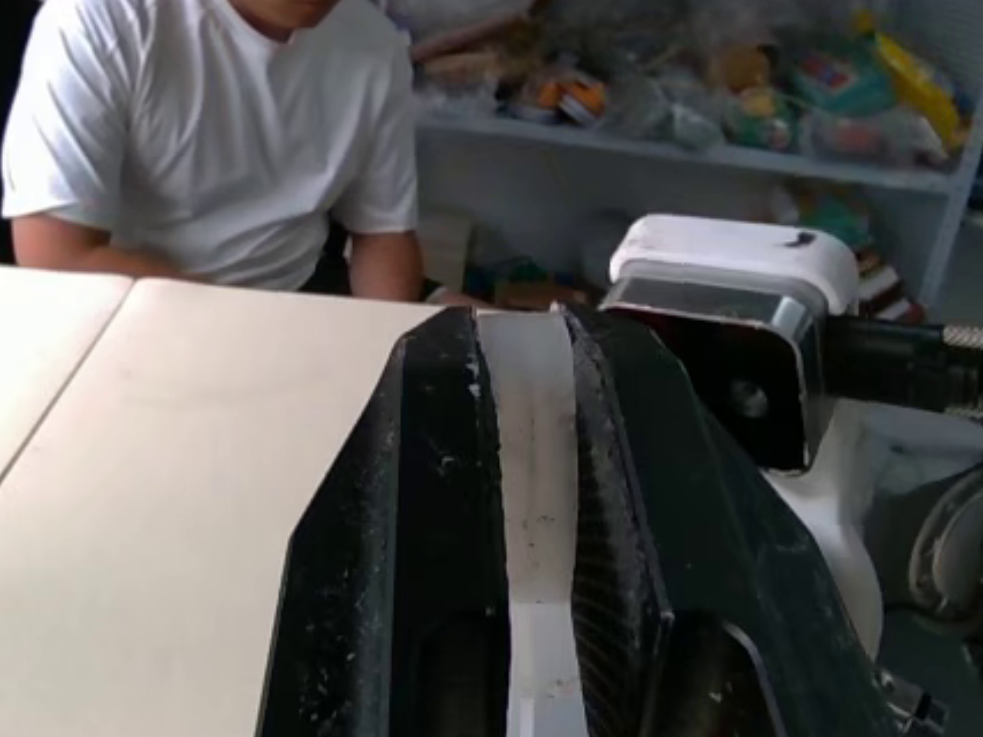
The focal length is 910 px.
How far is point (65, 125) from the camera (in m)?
0.903
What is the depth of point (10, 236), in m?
1.082
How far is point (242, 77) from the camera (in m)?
0.986
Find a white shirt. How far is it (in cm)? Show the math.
Pixel: (206, 130)
Edge pixels: (26, 48), (415, 172)
Apparent span = sqrt((415 - 26)**2 + (172 - 48)**2) = 408 px
Physical span ~ 46.4 cm
Depth = focal length * physical span / apparent span = 910 * 46.4 / 408 = 103.5 cm
